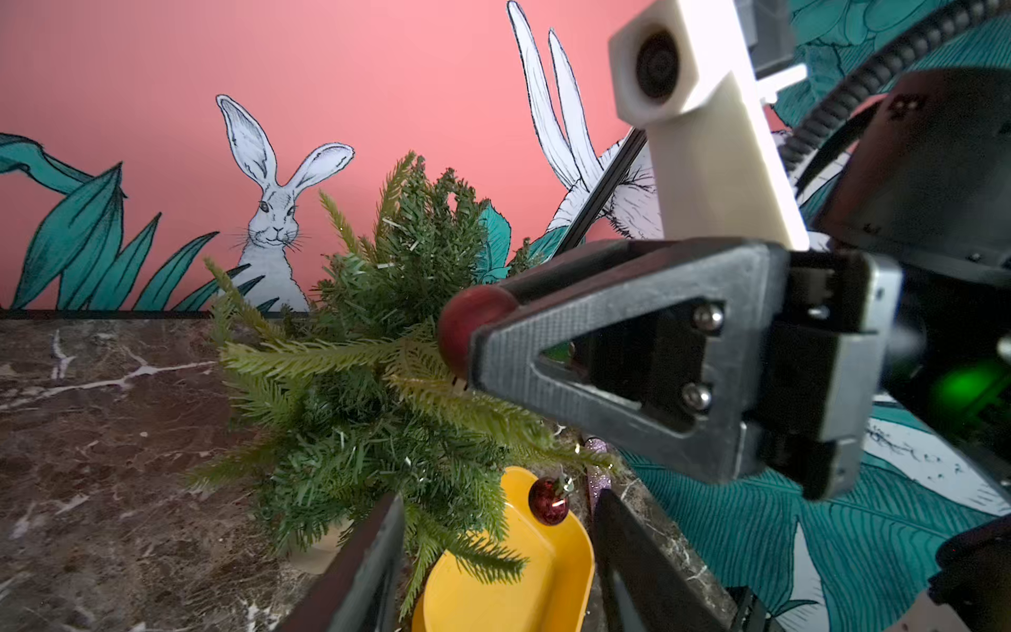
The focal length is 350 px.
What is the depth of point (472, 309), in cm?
9.7
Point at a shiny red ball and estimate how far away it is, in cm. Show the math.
Position in the image: (482, 304)
Edges: (443, 359), (496, 286)
Size in the image = sqrt((496 - 443)^2 + (359 - 286)^2) = 90 px
Physical size ≈ 2.5 cm
Depth = focal length * physical size / size in the image = 350 * 2.5 / 90 = 9.7 cm
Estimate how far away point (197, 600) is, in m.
0.310
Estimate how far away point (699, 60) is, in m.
0.099
